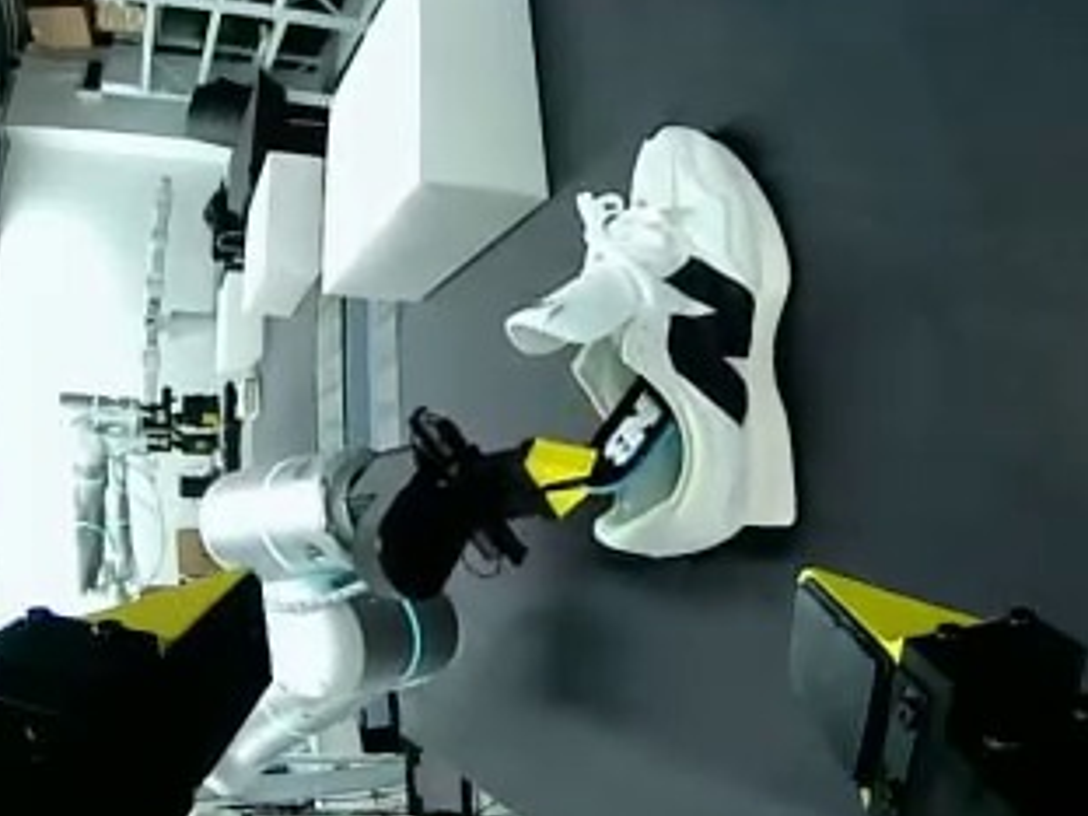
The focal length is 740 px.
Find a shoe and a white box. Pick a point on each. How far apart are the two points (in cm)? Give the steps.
Shoe: at (669, 309), depth ≈ 43.4 cm
White box: at (435, 169), depth ≈ 67.7 cm
Offset in the image plane ≈ 21.8 cm
Depth offset = 67.7 − 43.4 = 24.3 cm
Straight-line distance = √(offset in the image plane² + depth offset²) = √(21.8² + 24.3²) = 32.6 cm
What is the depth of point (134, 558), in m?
2.29
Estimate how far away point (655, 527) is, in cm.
41.1
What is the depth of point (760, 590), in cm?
45.0
